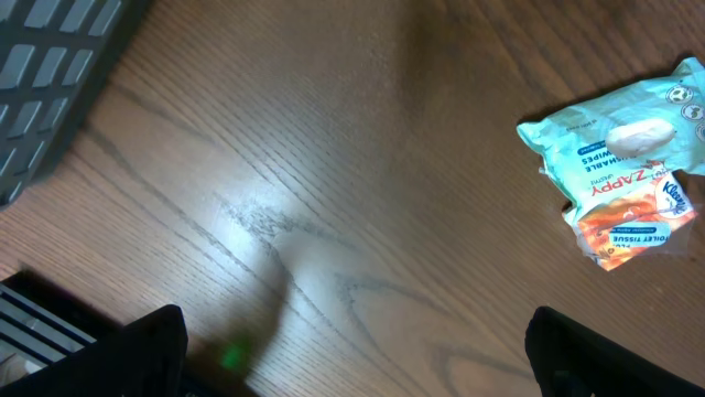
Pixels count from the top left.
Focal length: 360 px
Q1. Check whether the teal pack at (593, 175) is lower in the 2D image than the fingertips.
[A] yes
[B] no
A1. [B] no

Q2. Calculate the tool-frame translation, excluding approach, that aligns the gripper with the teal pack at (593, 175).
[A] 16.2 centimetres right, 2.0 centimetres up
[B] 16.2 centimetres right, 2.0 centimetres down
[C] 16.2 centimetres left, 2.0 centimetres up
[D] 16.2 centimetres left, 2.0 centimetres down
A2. [B] 16.2 centimetres right, 2.0 centimetres down

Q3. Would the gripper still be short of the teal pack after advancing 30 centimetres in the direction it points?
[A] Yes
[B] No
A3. [B] No

